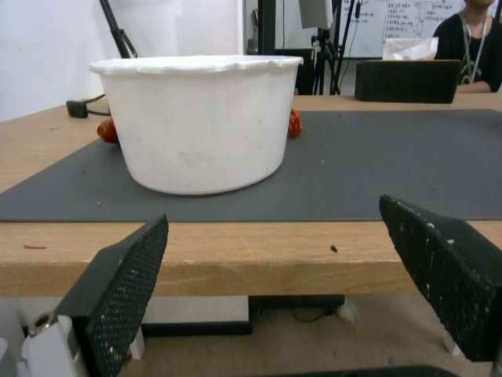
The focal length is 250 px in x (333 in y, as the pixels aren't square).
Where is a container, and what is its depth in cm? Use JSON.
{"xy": [201, 121], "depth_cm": 21.1}
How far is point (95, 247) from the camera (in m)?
0.19
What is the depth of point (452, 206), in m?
0.22
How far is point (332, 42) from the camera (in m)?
2.01
